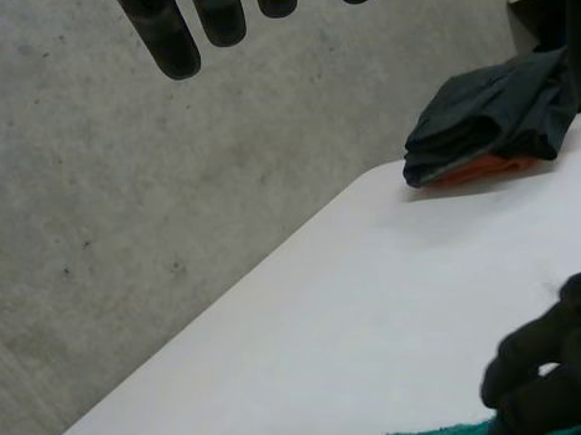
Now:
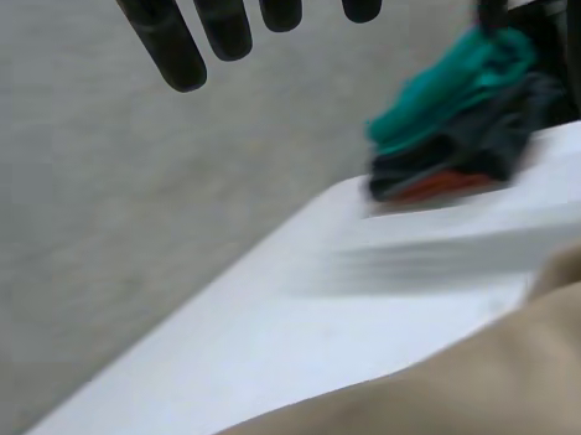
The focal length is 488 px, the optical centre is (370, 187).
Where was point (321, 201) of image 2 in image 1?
[357, 185]
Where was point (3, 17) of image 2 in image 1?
[51, 10]
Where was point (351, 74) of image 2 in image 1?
[383, 57]
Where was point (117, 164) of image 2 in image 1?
[161, 151]
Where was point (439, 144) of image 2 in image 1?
[482, 126]
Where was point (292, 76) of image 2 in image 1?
[326, 60]
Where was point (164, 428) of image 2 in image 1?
[224, 406]
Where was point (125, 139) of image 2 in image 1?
[169, 127]
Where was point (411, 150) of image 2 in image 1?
[454, 133]
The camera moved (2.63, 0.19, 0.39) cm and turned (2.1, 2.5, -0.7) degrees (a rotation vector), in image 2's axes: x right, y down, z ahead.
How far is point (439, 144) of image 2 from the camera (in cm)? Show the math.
In image 1: (482, 126)
Lens distortion: small
Corrected for the turn = (482, 126) rotated by (-2.1, -2.5, 0.7) degrees = (460, 146)
Parallax in x = 460 - 439 = 21 px
Pixels from centre = 460 - 370 = 90 px
Depth = (focal length · move right - pixels from centre · move ahead) / parallax = (488 · 2.63 - 90 · 0.39) / 21 = (1283.44 - 35.1) / 21 = 1248.34 / 21 = 59.4 cm
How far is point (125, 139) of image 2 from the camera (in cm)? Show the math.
In image 1: (169, 127)
Lens distortion: small
Corrected for the turn = (169, 127) rotated by (-2.1, -2.5, 0.7) degrees = (145, 141)
Parallax in x = 145 - 125 = 20 px
Pixels from centre = 145 - 370 = -225 px
Depth = (focal length · move right - pixels from centre · move ahead) / parallax = (488 · 2.63 - (-225) · 0.39) / 20 = (1283.44 - (-87.75)) / 20 = 1371.19 / 20 = 68.6 cm
